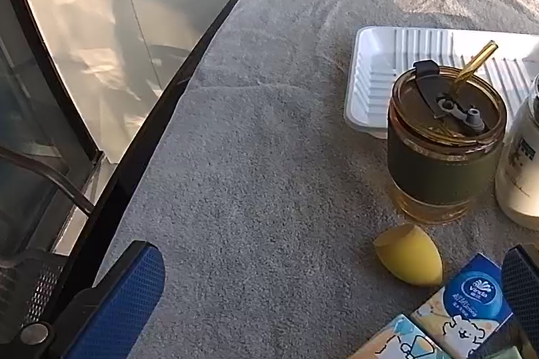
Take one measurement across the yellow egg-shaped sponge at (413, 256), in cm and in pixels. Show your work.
True size ~ 3.7 cm
Endpoints: (392, 273), (432, 242)
Size in the image = sqrt((432 - 392)**2 + (273 - 242)**2) = 51 px
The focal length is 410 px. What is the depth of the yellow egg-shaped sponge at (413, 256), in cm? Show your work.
Depth = focal length * true size / size in the image = 410 * 3.7 / 51 = 29.7 cm
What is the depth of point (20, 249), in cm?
105.8
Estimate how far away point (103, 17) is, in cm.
94.5
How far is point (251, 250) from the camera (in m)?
0.329
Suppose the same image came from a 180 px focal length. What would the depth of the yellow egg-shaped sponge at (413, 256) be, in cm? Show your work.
Depth = focal length * true size / size in the image = 180 * 3.7 / 51 = 13.1 cm
